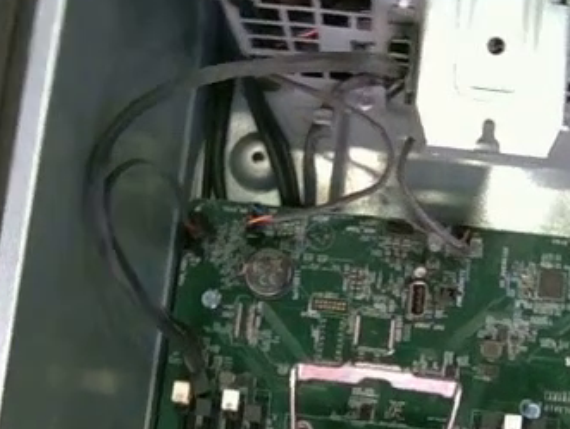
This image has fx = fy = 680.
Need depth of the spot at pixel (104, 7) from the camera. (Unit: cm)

21.0 cm

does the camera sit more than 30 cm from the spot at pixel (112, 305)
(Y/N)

N

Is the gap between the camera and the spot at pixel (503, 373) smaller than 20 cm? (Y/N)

N

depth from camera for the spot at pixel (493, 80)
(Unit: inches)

8.7 in

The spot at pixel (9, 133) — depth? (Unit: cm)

16.2 cm

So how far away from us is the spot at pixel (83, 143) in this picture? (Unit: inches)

8.1 in

